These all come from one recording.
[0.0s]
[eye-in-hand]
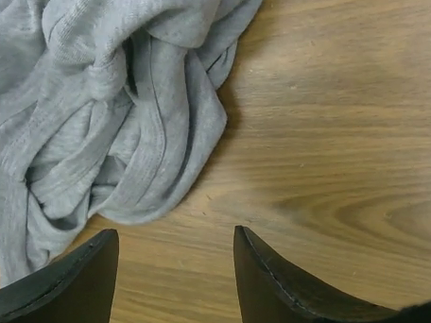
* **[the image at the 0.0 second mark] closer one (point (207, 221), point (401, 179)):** point (401, 179)
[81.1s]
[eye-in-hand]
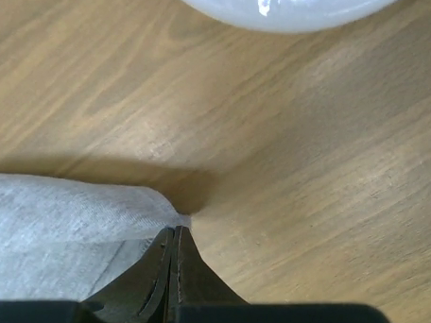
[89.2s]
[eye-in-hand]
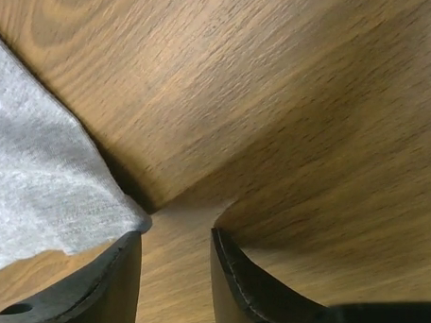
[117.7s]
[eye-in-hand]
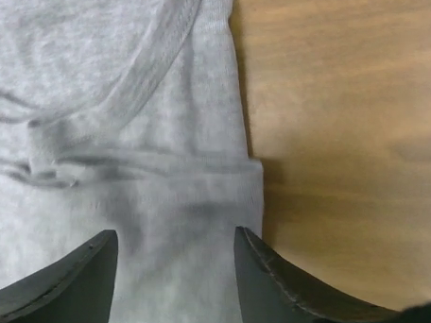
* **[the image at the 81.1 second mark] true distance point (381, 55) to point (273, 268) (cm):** 11.3
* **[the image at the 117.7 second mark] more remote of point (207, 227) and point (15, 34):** point (15, 34)
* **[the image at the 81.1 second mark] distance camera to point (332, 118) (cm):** 17.8
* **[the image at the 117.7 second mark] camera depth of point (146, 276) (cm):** 18.4
